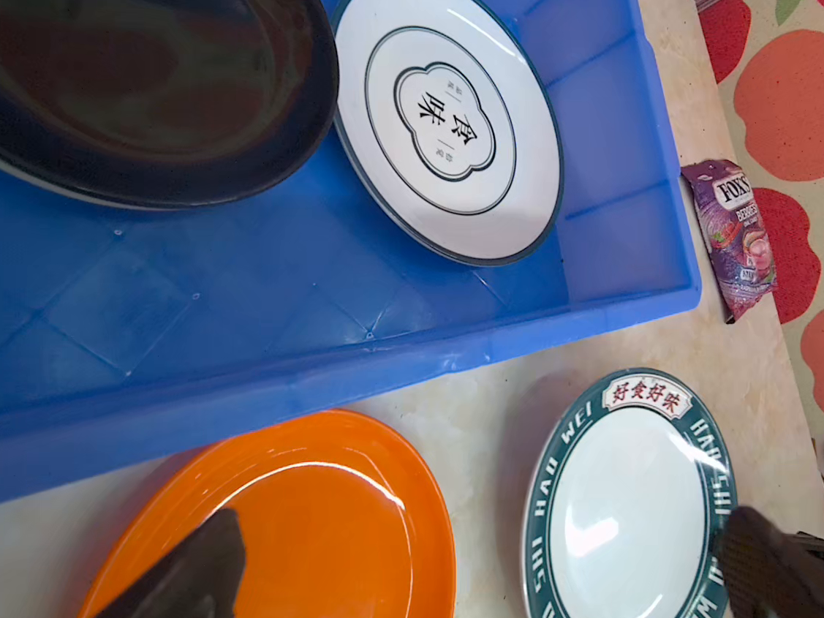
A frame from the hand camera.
Operator: Ignoring horizontal offset, is the black plate @ column 82, row 10 down or up from the blue plastic bin @ column 34, row 339 in the frame?
Robot: up
Operator: Does the black plate @ column 82, row 10 have to shift right to be in line with the gripper, which stays put?
Robot: yes
Operator: How should the gripper move laterally to line up with the blue plastic bin @ column 34, row 339: to the right or to the left?
Robot: left
Operator: Would a 10 centimeters advance of the gripper push its fingertips past the spot where they're even with the blue plastic bin @ column 34, row 339?
Robot: yes
